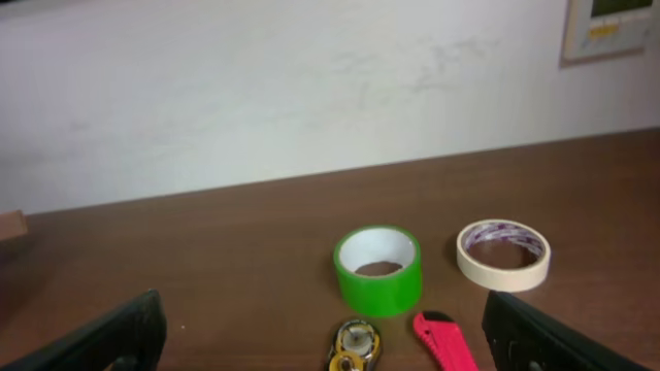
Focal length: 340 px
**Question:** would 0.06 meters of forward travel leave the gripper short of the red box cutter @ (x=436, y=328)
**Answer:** Yep.

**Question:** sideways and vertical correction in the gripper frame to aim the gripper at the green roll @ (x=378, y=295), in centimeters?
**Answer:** 4.9 centimeters to the right / 15.8 centimeters down.

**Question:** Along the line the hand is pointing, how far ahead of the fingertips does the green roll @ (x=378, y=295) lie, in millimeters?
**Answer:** 176 millimeters.

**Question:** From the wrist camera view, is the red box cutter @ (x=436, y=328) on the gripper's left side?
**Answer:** Nope.

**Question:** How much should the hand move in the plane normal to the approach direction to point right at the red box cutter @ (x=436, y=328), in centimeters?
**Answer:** 9.6 centimeters to the right / 16.7 centimeters down.

